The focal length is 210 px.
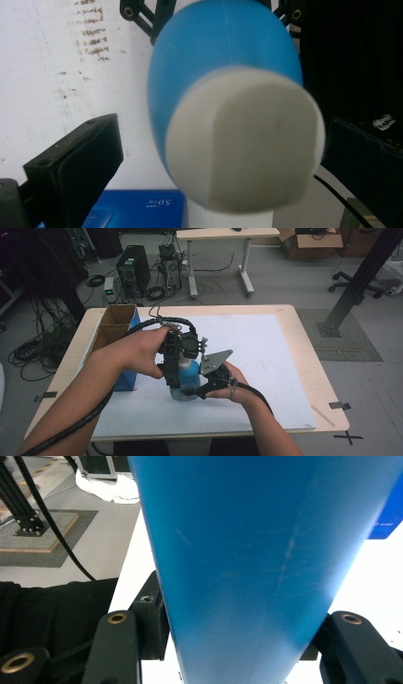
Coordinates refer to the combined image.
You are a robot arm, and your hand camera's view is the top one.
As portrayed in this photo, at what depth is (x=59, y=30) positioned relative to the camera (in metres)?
0.250

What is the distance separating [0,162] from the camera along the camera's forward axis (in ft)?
1.008

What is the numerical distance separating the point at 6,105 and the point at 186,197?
11.31 inches

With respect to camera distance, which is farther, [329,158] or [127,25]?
[127,25]

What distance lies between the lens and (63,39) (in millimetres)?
253

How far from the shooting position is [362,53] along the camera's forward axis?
1.063 ft

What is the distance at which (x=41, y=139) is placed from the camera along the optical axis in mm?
295

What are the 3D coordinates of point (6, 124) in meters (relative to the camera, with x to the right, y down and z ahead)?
(-0.275, 0.015, 0.289)

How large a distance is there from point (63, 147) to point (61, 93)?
0.243m

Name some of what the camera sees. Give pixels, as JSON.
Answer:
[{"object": "bottle", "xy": [221, 53]}]

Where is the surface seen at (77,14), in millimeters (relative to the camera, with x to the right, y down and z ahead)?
(-149, -119, 245)

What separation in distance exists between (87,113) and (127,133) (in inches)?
2.37

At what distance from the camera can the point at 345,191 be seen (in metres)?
1.120

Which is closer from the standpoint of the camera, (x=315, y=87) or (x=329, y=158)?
(x=329, y=158)

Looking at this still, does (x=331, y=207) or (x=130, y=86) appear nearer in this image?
(x=130, y=86)

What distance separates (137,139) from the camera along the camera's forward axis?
29.5 cm

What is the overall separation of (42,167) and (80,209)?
2.5 cm

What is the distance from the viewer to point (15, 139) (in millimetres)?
295
